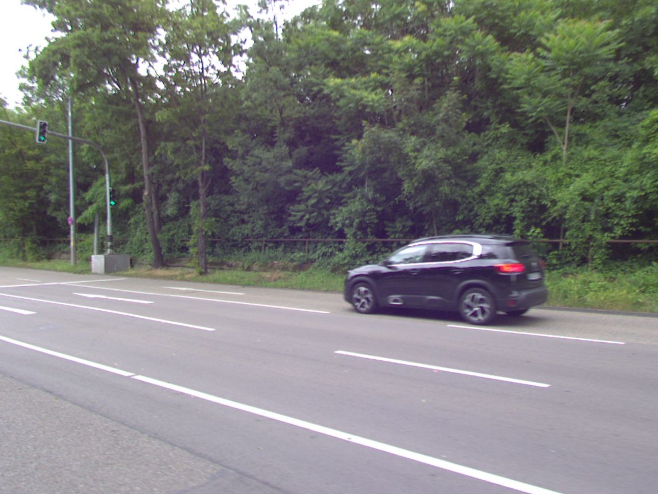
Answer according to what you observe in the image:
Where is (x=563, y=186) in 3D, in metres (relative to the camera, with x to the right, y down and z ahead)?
(6.14, -1.56, 14.53)

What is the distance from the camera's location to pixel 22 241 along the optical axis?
36793 mm

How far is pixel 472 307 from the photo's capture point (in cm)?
1036

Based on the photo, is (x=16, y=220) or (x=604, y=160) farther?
(x=16, y=220)

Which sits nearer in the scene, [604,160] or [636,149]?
[636,149]

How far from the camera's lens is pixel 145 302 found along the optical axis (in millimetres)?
14535

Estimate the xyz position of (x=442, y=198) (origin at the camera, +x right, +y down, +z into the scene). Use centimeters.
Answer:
(328, -138, 1602)

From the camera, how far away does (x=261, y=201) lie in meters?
22.5

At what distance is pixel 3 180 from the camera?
33.7m

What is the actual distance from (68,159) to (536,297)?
3212 centimetres

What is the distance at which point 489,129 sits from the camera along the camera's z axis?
18806 millimetres

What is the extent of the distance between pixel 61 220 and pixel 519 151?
28.9m

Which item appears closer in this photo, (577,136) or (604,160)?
(604,160)

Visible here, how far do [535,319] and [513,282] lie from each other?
71 cm

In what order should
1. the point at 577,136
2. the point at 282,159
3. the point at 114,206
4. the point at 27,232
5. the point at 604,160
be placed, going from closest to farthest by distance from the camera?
the point at 604,160
the point at 577,136
the point at 282,159
the point at 114,206
the point at 27,232

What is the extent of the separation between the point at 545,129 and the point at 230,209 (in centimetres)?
1285

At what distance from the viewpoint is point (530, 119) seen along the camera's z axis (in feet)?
52.7

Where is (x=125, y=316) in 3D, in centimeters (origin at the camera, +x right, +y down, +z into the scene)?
(-429, 143, 1146)

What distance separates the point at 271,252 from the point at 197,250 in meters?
3.30

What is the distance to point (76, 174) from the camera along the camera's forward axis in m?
34.1

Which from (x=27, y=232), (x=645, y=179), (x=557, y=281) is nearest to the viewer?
(x=557, y=281)

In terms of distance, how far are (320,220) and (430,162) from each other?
6.17 meters

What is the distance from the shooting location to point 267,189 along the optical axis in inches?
861
